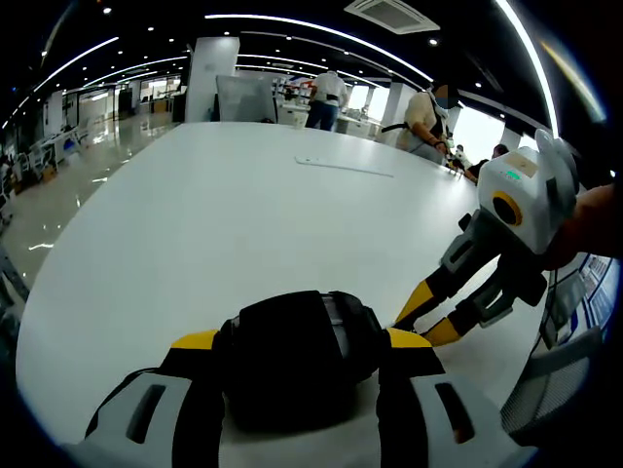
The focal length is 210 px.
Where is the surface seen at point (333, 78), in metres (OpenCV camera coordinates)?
(0.342, -2.073, 2.100)

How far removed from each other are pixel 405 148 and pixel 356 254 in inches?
56.73

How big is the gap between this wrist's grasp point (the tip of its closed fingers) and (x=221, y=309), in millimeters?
93

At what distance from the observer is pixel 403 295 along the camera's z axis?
0.706 feet

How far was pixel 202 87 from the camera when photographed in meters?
3.01

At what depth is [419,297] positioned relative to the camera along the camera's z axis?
15.7cm

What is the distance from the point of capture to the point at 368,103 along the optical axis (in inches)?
210.14

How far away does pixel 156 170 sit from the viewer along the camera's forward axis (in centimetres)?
34.7

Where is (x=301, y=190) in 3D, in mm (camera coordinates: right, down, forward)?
(-11, -85, 370)

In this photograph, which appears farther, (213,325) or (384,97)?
(384,97)

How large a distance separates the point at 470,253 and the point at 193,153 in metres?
0.59

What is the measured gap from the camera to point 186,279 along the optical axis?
17.7 cm

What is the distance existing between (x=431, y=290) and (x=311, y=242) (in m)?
0.15

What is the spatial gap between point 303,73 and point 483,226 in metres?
6.99

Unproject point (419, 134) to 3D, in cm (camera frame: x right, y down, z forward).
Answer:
(79.4, -73.1, 117.6)

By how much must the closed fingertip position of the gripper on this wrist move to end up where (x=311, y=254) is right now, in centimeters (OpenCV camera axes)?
(0.2, -3.8, 12.6)

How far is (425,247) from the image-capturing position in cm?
30.8

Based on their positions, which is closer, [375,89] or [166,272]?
[166,272]

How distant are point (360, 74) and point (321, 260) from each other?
7.06 metres

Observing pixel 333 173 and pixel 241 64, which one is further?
pixel 241 64

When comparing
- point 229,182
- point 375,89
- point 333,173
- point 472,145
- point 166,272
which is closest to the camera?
point 166,272

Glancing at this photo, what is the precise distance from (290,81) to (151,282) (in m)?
6.47

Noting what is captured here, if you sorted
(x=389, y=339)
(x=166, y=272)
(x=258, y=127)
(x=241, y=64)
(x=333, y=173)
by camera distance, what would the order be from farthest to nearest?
(x=241, y=64), (x=258, y=127), (x=333, y=173), (x=166, y=272), (x=389, y=339)

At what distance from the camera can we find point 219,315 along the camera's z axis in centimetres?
15.9

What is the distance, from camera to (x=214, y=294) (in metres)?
0.17

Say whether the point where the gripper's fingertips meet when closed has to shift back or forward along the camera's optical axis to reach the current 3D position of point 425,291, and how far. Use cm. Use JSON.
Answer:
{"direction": "forward", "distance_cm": 3.8}

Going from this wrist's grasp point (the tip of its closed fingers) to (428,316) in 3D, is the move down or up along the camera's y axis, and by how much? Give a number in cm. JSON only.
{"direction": "down", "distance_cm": 3.2}
